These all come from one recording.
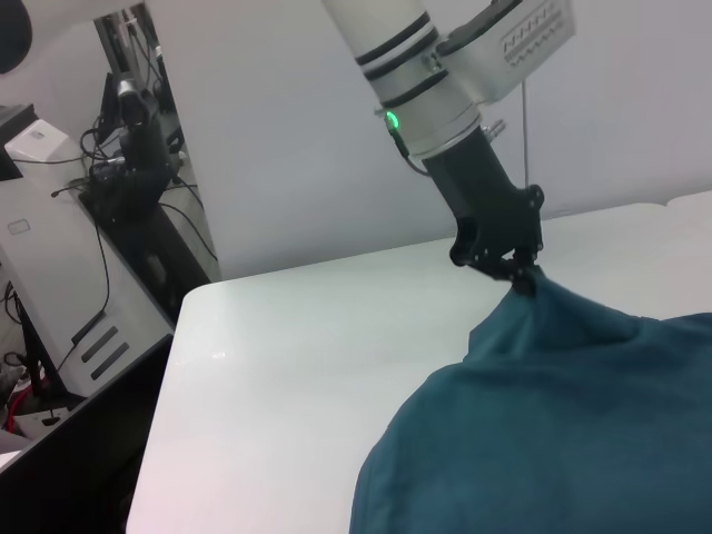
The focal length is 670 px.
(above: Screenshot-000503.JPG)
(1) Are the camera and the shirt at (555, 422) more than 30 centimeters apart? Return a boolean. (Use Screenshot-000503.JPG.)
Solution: True
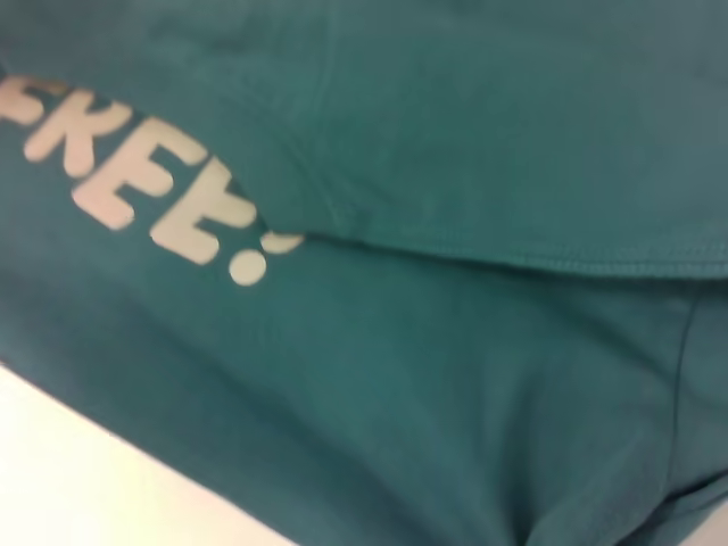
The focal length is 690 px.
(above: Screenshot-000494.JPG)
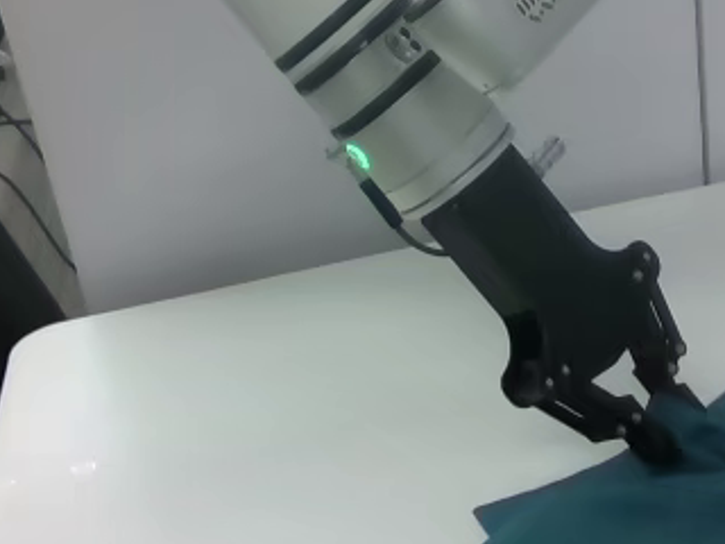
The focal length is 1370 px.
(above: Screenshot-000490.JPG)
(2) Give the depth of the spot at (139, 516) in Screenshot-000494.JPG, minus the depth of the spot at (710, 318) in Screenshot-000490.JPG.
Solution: -44 centimeters
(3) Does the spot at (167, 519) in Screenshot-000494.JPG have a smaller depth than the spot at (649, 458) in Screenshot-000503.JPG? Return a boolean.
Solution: True
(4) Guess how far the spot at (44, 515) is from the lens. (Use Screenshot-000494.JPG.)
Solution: Around 25 centimeters
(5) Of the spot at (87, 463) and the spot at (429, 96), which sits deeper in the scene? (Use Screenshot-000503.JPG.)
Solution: The spot at (87, 463)
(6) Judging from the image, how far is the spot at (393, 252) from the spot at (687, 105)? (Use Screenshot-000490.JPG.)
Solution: Around 19 centimeters
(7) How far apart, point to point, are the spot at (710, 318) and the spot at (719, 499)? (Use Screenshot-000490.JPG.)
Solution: Around 16 centimeters
